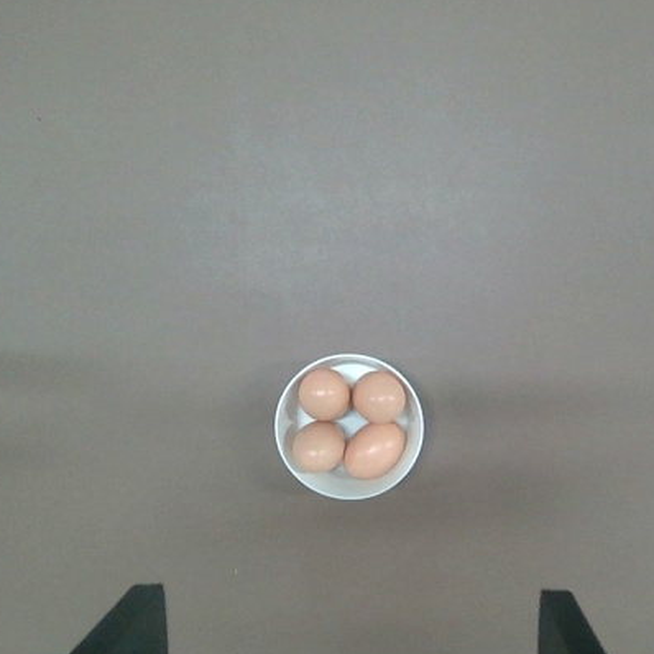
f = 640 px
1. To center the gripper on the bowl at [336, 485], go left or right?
Left.
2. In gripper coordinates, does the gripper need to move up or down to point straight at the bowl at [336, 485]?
Down.
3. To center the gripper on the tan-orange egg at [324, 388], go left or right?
Left.
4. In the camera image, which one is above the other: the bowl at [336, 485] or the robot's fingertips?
The bowl at [336, 485].
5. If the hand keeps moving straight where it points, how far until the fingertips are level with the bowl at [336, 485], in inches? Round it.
14 in.
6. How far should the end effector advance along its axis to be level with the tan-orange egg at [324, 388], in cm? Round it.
34 cm.
